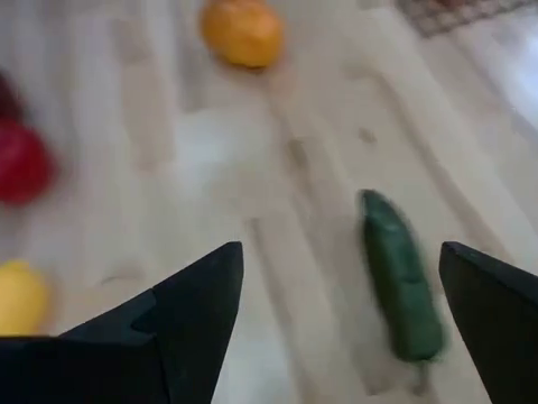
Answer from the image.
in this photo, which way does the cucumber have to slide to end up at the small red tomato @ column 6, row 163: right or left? left
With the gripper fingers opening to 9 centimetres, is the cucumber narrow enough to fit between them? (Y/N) Y
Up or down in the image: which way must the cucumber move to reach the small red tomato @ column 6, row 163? up
